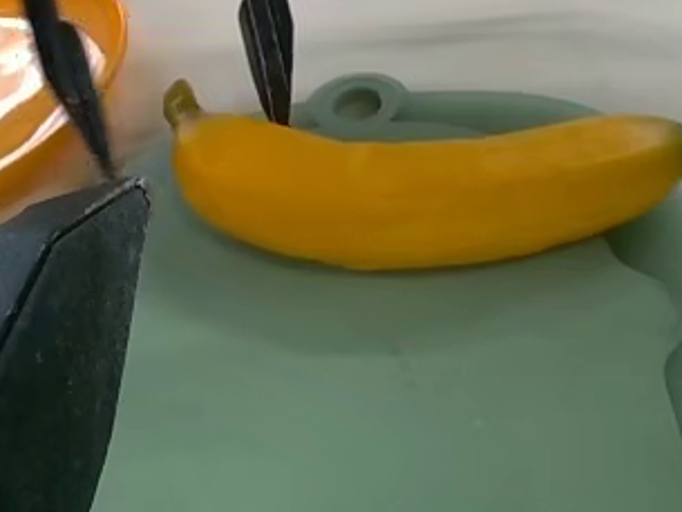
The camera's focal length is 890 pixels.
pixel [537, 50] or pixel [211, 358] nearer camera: pixel [211, 358]
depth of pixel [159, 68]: 37.1 cm
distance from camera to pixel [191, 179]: 26.7 cm
